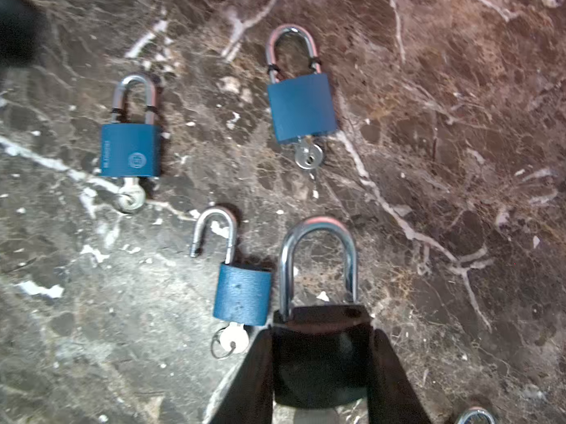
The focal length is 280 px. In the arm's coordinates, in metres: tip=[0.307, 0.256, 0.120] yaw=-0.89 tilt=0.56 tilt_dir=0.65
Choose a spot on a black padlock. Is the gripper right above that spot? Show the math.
Black padlock: at (319, 354)
Going straight down, the gripper lands at: (313, 345)
Offset right in the image ≈ 0.001 m
Offset up in the image ≈ 0.002 m
Image right, in the arm's axes = (cos(yaw), sin(yaw)) = (cos(-0.89), sin(-0.89)) = (0.629, -0.777)
Image up, in the arm's axes = (-sin(yaw), cos(yaw)) = (0.777, 0.629)
Move = offset right × image right + offset up × image up = 0.001 × (0.629, -0.777) + 0.002 × (0.777, 0.629) = (0.002, 0.000) m
Target = tip + move = (0.307, 0.256) + (0.002, 0.000) = (0.309, 0.256) m
Length of the move = √(0.002² + 0.000²) = 0.002 m
Lined up (within 0.02 m)? 0.002 < 0.02, so yes
